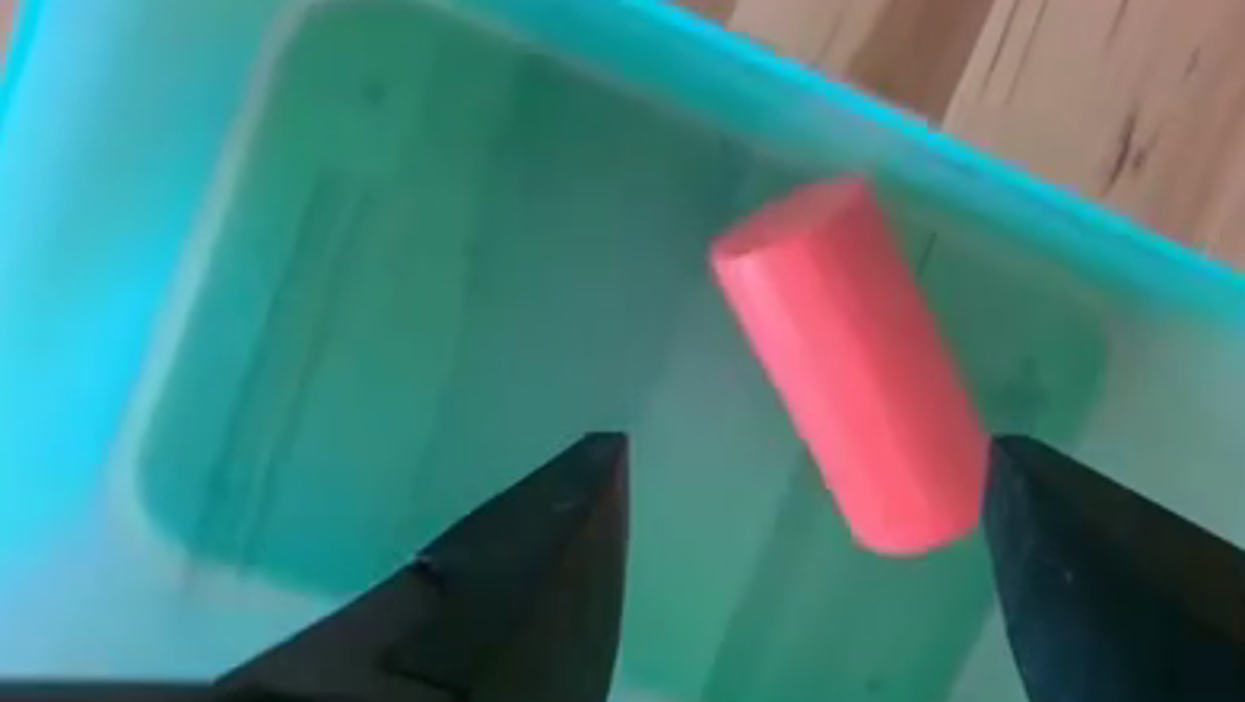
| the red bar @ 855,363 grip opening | 3 cm |
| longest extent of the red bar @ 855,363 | 7 cm |
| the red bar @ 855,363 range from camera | 17 cm |
